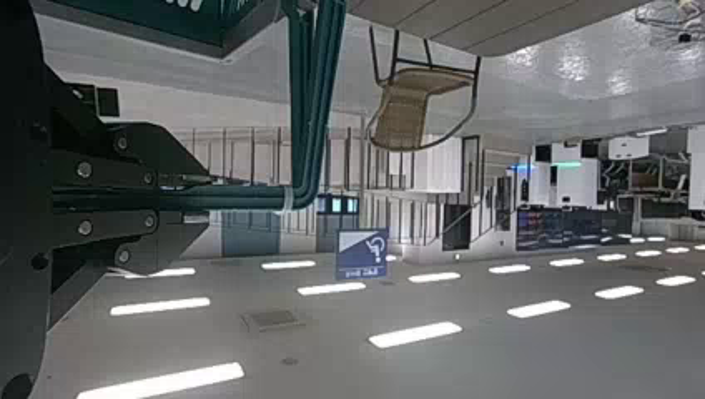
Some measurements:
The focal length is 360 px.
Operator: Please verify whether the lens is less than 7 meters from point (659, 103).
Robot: Yes.
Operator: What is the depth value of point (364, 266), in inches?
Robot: About 165.5 inches.
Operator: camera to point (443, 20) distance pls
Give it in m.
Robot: About 0.584 meters.
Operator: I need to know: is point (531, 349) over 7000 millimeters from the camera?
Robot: No.
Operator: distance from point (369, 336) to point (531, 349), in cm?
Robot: About 178.4 centimeters.
